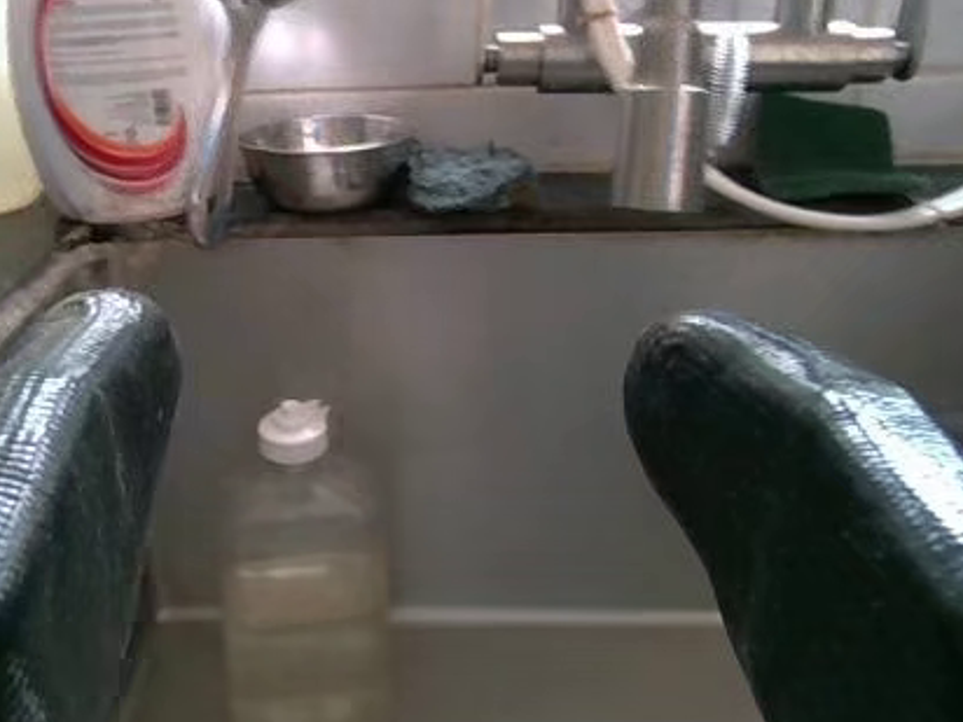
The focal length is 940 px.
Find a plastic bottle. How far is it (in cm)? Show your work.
Location: (113, 10)
Edges: (10, 0), (211, 0)
Span in the image = 211 − 10 = 201 px
Real span ≈ 8.7 cm
Depth = focal length × real span ÷ span in the image = 940 × 8.7 ÷ 201 = 40.7 cm
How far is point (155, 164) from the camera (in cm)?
42.3
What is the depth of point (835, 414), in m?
0.070
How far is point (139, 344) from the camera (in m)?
0.090
